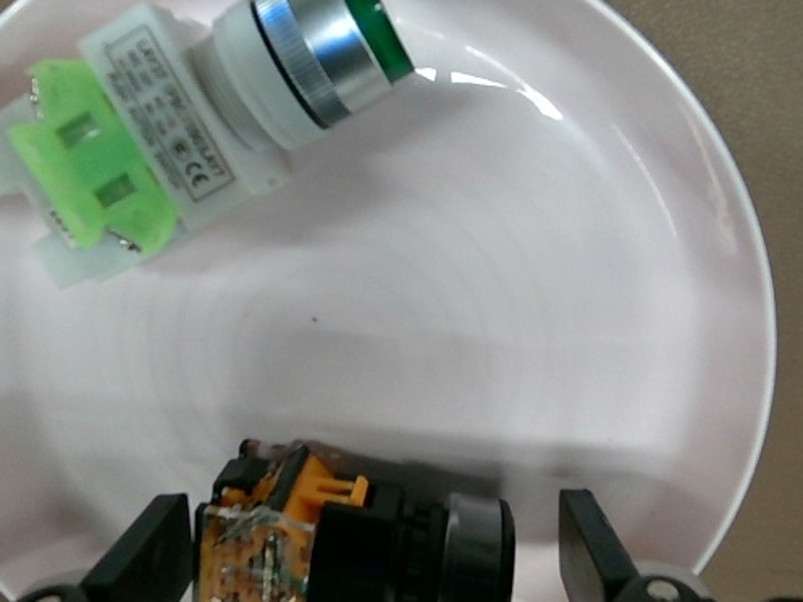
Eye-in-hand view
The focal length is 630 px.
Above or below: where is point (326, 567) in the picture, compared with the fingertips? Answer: Point (326, 567) appears below the fingertips in the picture.
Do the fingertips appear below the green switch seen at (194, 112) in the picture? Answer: Yes.
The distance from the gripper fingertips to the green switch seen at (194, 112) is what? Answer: It measures 10.8 cm.
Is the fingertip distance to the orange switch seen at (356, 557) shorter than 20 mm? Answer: No.
